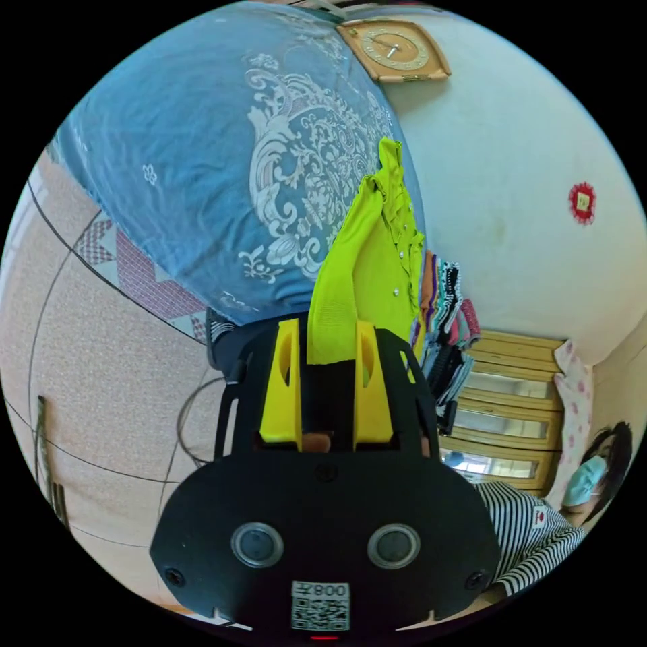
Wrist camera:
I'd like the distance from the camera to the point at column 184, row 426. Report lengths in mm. roughly 755 mm
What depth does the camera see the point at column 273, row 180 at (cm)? roughly 20.0 cm
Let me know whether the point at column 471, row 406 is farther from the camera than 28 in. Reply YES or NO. YES
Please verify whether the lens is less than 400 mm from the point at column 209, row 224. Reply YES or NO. YES
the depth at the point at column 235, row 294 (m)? roughly 0.380 m
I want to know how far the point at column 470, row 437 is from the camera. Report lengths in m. roughly 1.609 m
